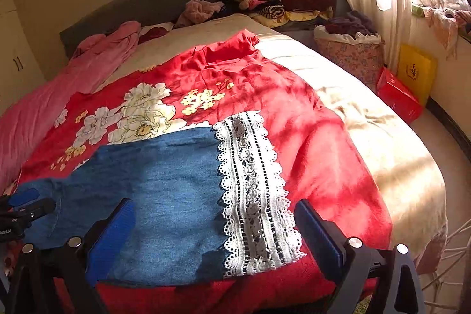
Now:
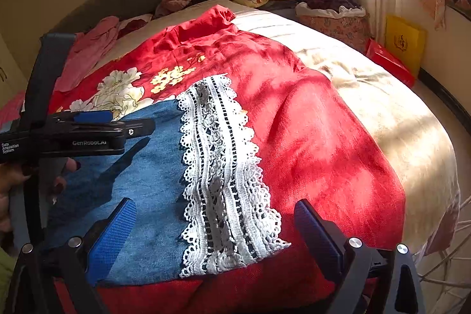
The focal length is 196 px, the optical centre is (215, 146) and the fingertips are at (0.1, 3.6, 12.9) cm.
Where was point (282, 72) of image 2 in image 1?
[304, 110]
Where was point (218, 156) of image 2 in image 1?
[253, 186]
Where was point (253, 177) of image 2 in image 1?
[283, 207]
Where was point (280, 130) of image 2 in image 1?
[301, 168]
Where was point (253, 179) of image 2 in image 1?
[284, 208]
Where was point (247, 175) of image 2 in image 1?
[279, 205]
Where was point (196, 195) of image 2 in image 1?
[235, 216]
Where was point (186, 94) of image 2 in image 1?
[222, 125]
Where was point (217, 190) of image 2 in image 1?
[253, 214]
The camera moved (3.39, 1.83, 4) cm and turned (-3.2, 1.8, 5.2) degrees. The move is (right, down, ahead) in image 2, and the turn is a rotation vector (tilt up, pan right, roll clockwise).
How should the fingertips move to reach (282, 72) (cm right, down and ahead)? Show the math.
Match in image 1: (304, 110)
Lens distortion: too large to triangulate
Estimated depth ≈ 26.4 cm
Right of the camera ≈ 10.0 cm
Down from the camera ≈ -10.9 cm
Offset = (right, down, depth) - fingertips = (10.0, -10.9, 26.4) - (0.1, 3.6, 12.9) = (9.9, -14.5, 13.5) cm
Between the fingers? no
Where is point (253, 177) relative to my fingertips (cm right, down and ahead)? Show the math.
Match in image 1: (283, 207)
Lens distortion: too large to triangulate
Estimated depth ≈ 11.6 cm
Right of the camera = (x - centre x) × depth / focal length = (253 - 215) × 11.6 / 196 = 2.2 cm
Down from the camera = (y - centre y) × depth / focal length = (177 - 146) × 11.6 / 196 = 1.8 cm
Offset = (right, down, depth) - fingertips = (2.2, 1.8, 11.6) - (0.1, 3.6, 12.9) = (2.1, -1.8, -1.3) cm
Between the fingers? no
